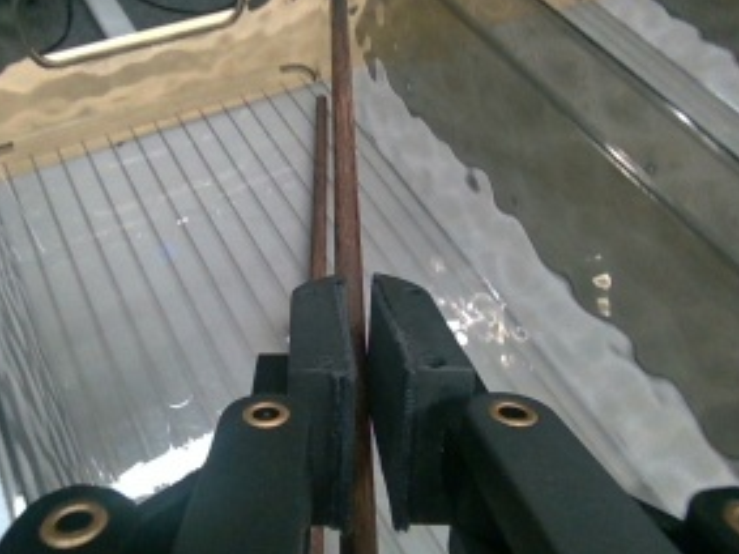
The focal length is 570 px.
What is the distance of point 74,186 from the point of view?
20.5 cm

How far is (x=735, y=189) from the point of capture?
159mm

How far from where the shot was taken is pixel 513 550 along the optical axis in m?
0.058

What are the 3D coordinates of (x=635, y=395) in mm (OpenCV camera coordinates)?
(77, 35, 175)

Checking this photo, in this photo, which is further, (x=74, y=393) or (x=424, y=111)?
(x=424, y=111)

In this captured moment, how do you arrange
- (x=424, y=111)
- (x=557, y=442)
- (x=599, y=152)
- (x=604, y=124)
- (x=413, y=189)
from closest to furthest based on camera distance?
(x=557, y=442) < (x=599, y=152) < (x=604, y=124) < (x=424, y=111) < (x=413, y=189)

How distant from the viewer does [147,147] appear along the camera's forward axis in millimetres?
221

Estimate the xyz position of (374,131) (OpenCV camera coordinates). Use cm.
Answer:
(0.1, -6.1, 24.2)

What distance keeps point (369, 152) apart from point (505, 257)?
7.5cm

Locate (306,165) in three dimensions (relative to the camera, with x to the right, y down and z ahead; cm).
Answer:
(-2.6, -4.5, 23.0)

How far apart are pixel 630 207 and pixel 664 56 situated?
0.685 feet

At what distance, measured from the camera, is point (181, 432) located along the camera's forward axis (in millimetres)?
165

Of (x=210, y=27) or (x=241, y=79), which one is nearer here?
(x=210, y=27)

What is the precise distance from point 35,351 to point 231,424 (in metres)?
0.133

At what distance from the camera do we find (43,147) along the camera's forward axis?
21.1 centimetres

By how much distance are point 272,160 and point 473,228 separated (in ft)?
0.276

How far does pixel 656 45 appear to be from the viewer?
32.0 cm

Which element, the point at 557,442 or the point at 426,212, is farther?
the point at 426,212

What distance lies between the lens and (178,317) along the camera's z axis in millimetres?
184

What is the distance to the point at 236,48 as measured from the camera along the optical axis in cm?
23.5

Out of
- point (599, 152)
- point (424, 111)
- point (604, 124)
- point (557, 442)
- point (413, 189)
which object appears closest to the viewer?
point (557, 442)

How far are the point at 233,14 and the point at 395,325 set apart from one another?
0.611 feet
